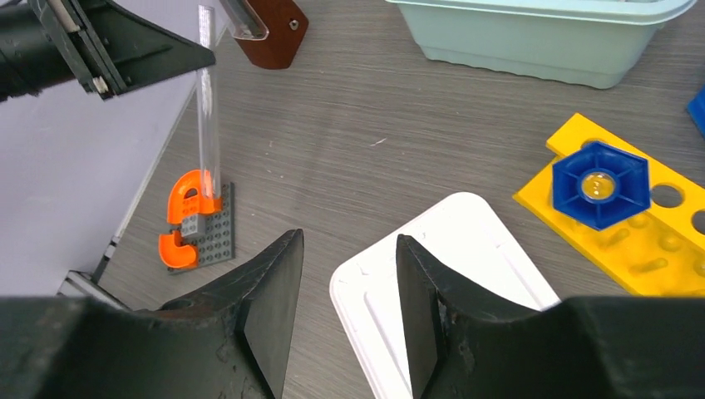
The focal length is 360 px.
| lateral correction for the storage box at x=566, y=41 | Right 0.21 metres. |
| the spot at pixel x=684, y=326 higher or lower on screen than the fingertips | Lower. |
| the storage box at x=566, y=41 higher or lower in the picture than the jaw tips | Higher. |
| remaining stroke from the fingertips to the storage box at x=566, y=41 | 0.26 metres. |
